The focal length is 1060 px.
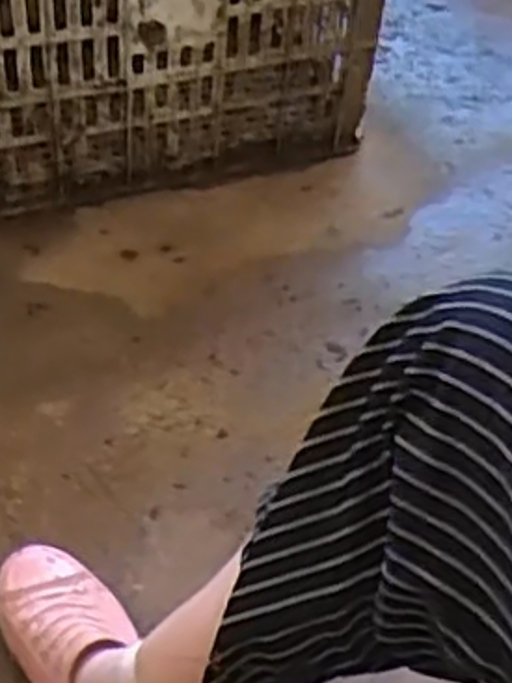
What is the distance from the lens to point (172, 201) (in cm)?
122.5

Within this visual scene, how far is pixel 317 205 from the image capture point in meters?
1.250

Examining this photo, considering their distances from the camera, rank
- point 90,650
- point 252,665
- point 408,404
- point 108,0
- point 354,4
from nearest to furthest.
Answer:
1. point 408,404
2. point 252,665
3. point 90,650
4. point 108,0
5. point 354,4

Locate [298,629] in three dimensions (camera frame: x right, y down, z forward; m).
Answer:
(0.024, 0.159, 0.582)

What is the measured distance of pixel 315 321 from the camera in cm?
110.1

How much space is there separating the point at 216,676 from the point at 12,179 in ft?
2.325

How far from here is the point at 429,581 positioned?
20.11 inches

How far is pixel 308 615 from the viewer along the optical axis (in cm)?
57.3

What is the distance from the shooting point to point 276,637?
588mm

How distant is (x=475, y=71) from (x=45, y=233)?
2.243ft

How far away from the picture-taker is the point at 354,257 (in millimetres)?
1194

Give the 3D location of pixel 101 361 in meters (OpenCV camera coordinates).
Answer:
(-0.153, 0.020, 1.044)

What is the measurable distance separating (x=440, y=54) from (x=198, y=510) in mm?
876

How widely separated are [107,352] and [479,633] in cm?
62.0

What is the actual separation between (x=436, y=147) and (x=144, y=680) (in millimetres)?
874

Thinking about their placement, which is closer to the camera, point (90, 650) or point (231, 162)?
point (90, 650)

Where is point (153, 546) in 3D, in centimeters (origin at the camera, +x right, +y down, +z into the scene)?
(-8.7, 17.4, 89.4)

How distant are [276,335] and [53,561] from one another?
357 mm

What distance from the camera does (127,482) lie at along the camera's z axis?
0.937 metres

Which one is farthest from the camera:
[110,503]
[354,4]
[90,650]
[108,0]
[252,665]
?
[354,4]

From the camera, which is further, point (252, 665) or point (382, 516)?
point (252, 665)

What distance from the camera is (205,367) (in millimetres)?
1044

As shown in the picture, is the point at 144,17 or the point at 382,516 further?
the point at 144,17
